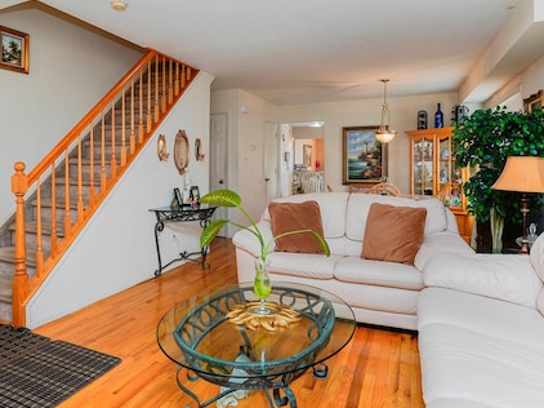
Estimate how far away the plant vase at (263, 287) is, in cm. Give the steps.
Edge pixels: (262, 260), (262, 314)
Real size ≈ 26.8 cm
Size in pixels = 314 - 260 = 54 px
Focal length ≈ 380 px
Distance from the camera = focal length * real size / size in pixels = 380 * 26.8 / 54 = 188.6 cm
